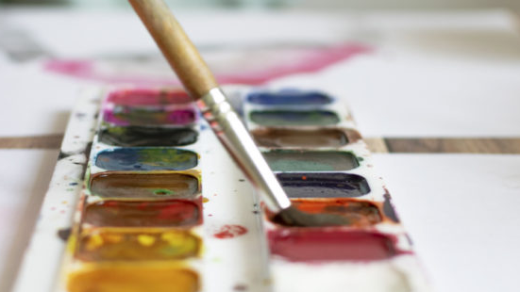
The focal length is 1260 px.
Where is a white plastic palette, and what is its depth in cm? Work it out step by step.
Pixel: (219, 261)
Edge pixels: (30, 246), (427, 283)
Span in the image = sqrt((427 - 30)^2 + (283 - 246)^2) = 399 px
Real span: about 9.8 cm
Depth = focal length * real span / span in the image = 1260 * 9.8 / 399 = 30.9 cm
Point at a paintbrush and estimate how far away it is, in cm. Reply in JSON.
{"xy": [186, 59], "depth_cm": 33.6}
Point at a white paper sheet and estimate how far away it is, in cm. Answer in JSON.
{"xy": [379, 81], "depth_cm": 47.8}
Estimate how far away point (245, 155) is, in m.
0.33
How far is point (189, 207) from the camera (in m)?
0.34
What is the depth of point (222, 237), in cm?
32.6
